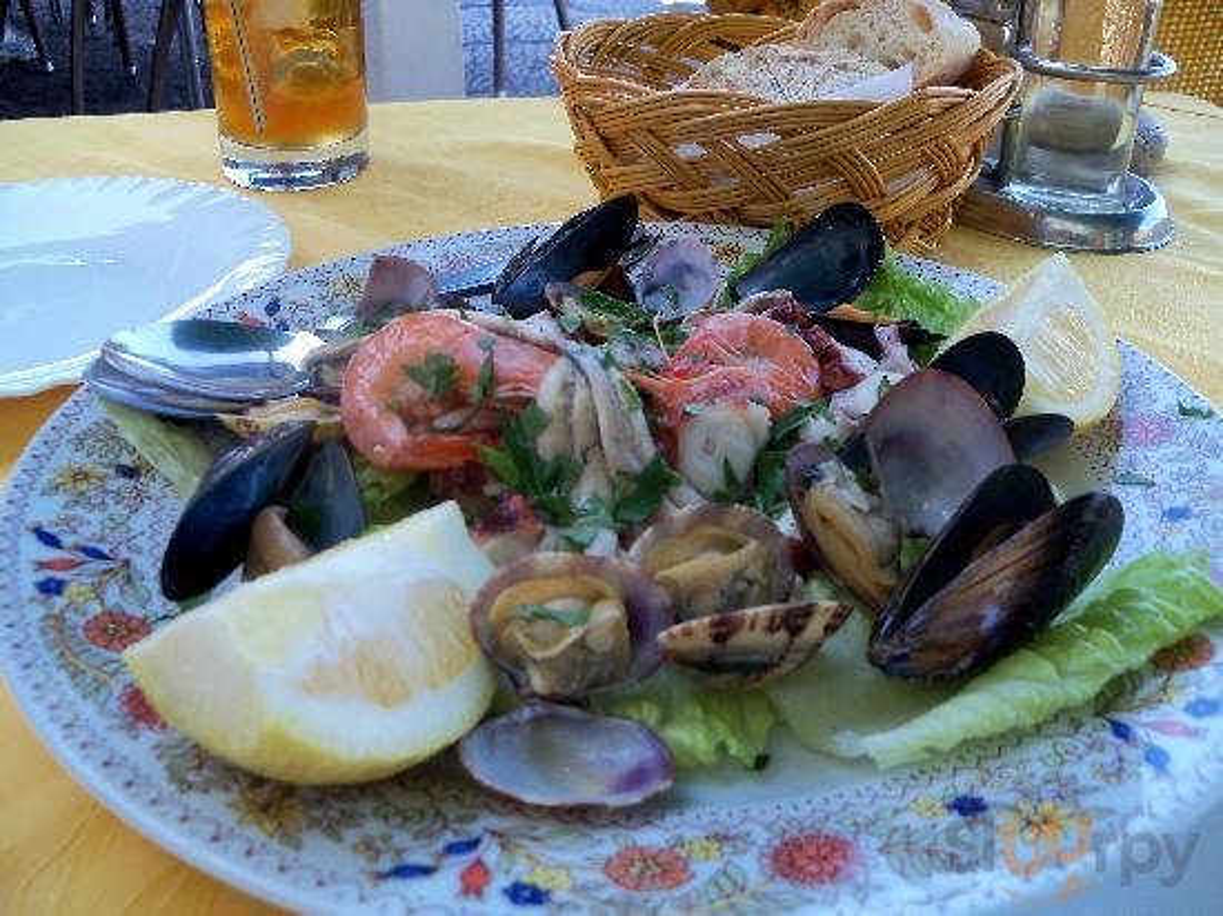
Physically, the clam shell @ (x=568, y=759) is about 37mm in length.
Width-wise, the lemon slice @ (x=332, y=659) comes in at 38mm.
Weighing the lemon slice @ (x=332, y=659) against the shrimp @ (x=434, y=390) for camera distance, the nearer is the lemon slice.
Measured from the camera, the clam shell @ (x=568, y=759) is 320mm away.
